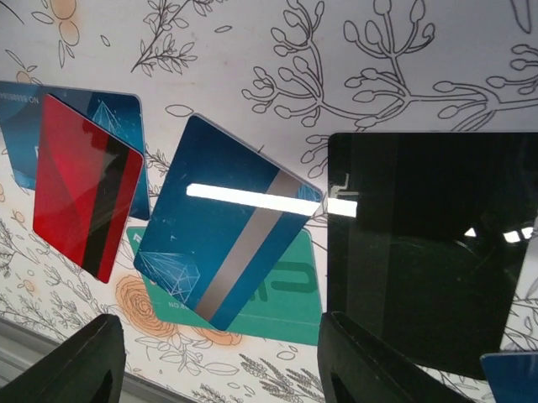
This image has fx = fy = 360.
> If this image loads line by line from the bottom up, which of the blue VIP card at x=235, y=207 or the blue credit card at x=530, y=377 appears on screen first?
The blue credit card
> Hit the red credit card at x=89, y=167 sideways toward the nearest side edge of the frame. Which way is that, right or left?
Left
> Bucketing x into two bins where bin 0 is the right half, which does the blue credit card at x=530, y=377 fall in, column 1 or column 0?
Column 0
> If the blue VIP card at x=235, y=207 is tapped gently on its right side as the camera sees it, so it shifts a bit, are the red credit card at x=89, y=167 and the blue VIP card at x=235, y=207 closer together or further apart afterwards?
Closer together
